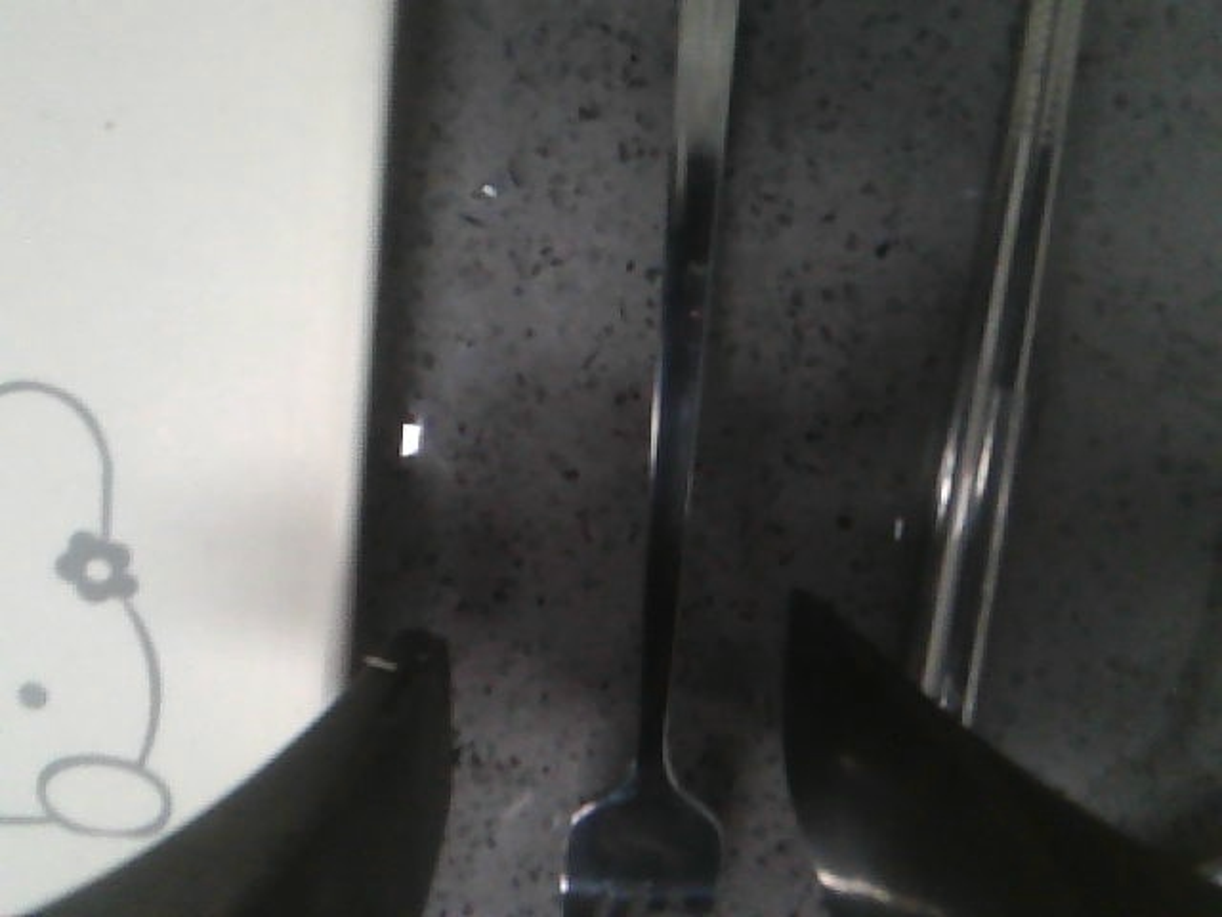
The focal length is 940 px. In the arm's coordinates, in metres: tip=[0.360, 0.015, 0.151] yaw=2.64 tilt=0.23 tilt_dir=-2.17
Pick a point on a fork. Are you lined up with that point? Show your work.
Fork: pixel (642, 841)
Spot straight below the gripper: (621, 608)
Offset right in the image ≈ 0.003 m
Offset up in the image ≈ -0.038 m
Image right, in the arm's axes = (cos(yaw), sin(yaw)) = (cos(2.64), sin(2.64)) = (-0.877, 0.481)
Image up, in the arm's axes = (-sin(yaw), cos(yaw)) = (-0.481, -0.877)
Move = offset right × image right + offset up × image up = 0.003 × (-0.877, 0.481) + (-0.038) × (-0.481, -0.877) = (0.016, 0.035) m
Goal = tip + move = (0.360, 0.015) + (0.016, 0.035) = (0.376, 0.050) m
Distance to move = √(0.016² + 0.035²) = 0.038 m
Lined up (within 0.02 m)? 0.038 ≥ 0.02, so no
